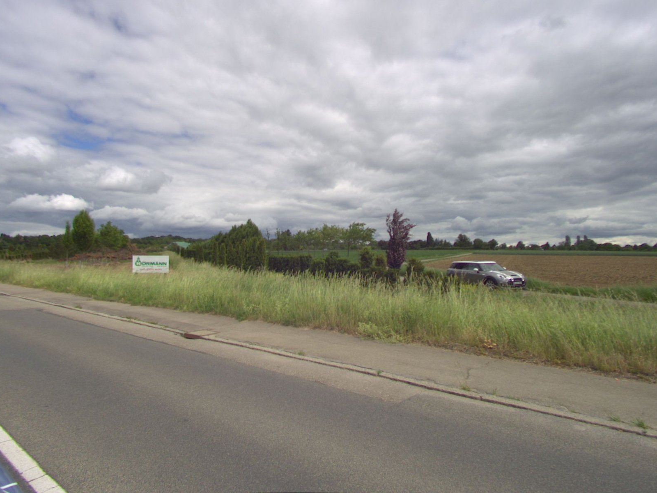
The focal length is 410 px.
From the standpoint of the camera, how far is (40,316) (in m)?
10.2

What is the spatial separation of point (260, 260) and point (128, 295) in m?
9.43

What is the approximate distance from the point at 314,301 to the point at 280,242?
1499 inches

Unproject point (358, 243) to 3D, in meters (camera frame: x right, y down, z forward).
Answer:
(2.17, -0.25, 30.18)

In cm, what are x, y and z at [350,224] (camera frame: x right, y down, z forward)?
(162, -158, 3008)

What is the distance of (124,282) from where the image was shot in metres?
14.5

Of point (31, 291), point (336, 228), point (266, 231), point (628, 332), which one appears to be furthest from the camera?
point (266, 231)

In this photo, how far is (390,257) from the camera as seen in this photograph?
24103mm

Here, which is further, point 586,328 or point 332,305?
point 332,305

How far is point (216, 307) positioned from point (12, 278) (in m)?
18.7

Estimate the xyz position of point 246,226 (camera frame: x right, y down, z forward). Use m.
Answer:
(-12.41, -2.96, 60.94)

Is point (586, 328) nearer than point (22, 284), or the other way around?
point (586, 328)

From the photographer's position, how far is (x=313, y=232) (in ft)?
123

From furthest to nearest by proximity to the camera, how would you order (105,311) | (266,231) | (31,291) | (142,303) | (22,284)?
(266,231) > (22,284) > (31,291) > (142,303) > (105,311)

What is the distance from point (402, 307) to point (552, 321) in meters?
2.41

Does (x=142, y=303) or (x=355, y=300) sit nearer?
(x=355, y=300)

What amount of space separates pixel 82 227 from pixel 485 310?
35.5 meters

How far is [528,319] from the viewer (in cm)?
662

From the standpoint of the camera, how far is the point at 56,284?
1750 cm

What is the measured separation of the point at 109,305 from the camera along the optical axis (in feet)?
39.3

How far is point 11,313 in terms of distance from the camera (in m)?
10.6

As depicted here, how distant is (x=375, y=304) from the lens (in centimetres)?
802

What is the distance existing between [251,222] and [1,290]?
4255 centimetres
